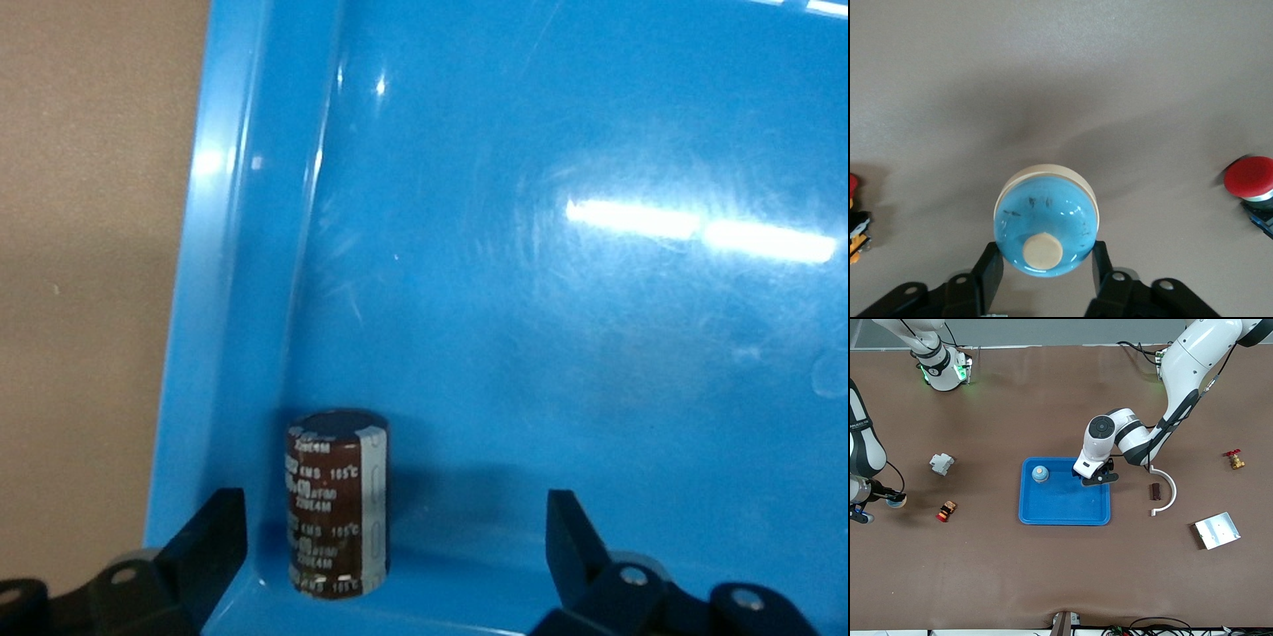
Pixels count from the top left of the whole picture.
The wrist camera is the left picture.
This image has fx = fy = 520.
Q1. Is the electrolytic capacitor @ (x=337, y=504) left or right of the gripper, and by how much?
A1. Probably 0.5 in to the left.

